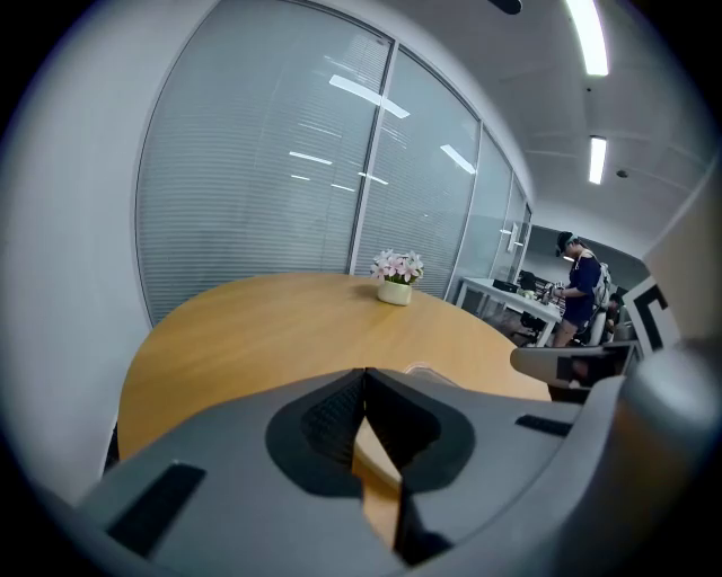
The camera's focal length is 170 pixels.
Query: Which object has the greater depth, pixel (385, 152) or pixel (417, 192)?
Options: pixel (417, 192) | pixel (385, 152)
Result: pixel (417, 192)
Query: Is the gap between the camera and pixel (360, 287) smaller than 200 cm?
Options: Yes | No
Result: Yes
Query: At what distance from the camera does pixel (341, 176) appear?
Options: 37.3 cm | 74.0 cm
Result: 74.0 cm
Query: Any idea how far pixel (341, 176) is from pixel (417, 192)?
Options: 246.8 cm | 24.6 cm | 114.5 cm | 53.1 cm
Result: 53.1 cm
